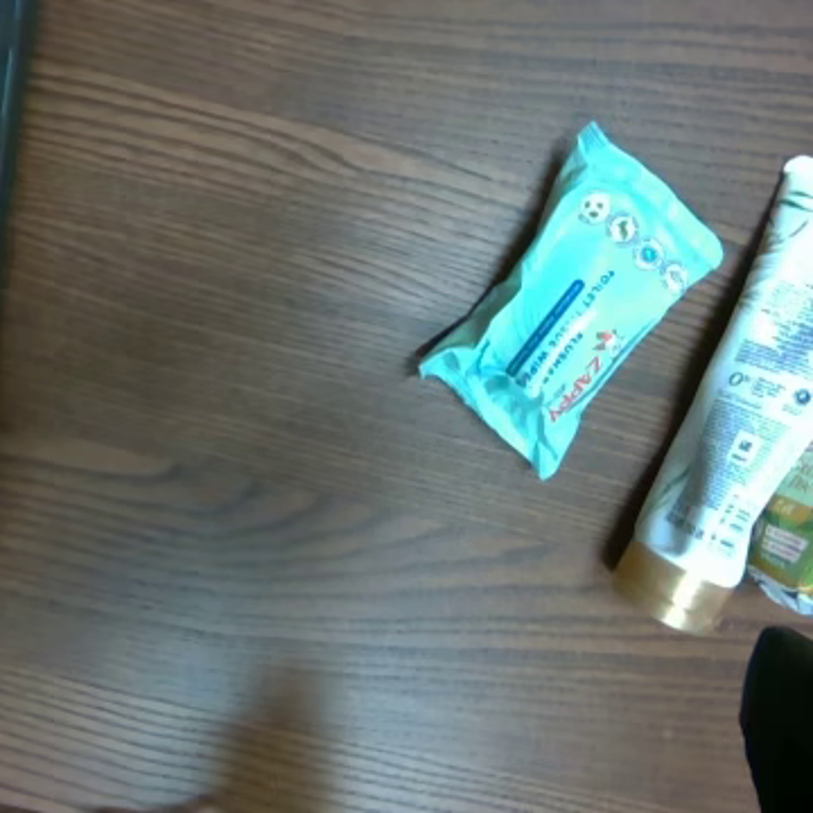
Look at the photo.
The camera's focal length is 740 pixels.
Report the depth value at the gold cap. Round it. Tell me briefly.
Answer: Looks like 31 cm.
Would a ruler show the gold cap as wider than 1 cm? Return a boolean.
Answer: true
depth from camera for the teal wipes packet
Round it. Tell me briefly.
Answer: 31 cm from the camera.
